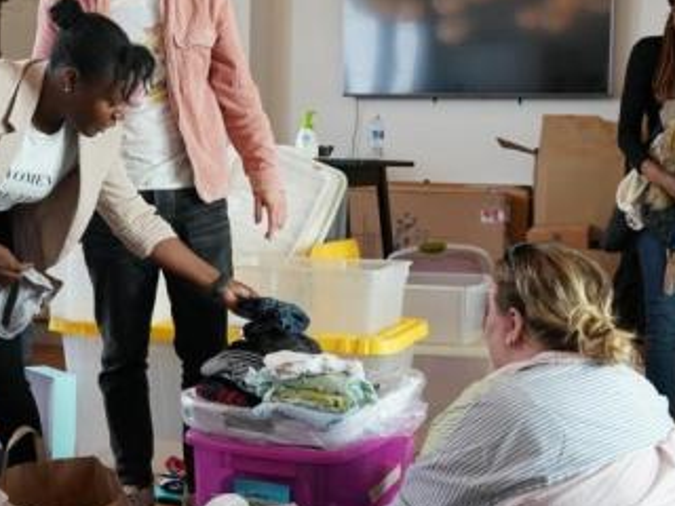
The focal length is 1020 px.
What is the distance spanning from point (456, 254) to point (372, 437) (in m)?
1.61

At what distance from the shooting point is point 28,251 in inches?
78.0

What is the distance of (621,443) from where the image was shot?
1.17 meters

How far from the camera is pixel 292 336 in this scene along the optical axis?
1.90 metres

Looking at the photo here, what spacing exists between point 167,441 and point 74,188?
100 centimetres

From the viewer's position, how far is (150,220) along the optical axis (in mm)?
1975

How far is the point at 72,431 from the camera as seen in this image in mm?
2528

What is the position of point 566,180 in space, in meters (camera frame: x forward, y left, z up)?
(4.84, -1.09, 0.35)

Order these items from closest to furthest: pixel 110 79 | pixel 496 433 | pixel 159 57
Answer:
pixel 496 433, pixel 110 79, pixel 159 57

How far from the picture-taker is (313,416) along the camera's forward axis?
161 centimetres

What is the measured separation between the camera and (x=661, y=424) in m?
1.23

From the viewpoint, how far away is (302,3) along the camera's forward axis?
567cm

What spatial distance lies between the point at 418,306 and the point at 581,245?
1.87m

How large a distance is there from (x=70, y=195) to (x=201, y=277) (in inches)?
11.1

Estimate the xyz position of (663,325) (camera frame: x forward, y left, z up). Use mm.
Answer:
(2406, -775, -173)

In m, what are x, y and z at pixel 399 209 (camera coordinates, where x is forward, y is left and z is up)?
(4.97, -0.30, 0.21)

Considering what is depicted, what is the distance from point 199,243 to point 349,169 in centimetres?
181

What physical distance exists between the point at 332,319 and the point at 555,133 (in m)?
2.86

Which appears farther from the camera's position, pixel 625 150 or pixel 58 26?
pixel 625 150

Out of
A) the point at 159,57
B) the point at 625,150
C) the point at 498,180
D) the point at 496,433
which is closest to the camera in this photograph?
the point at 496,433

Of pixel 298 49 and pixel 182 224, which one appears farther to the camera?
pixel 298 49

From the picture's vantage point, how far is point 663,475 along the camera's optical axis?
1.20 m
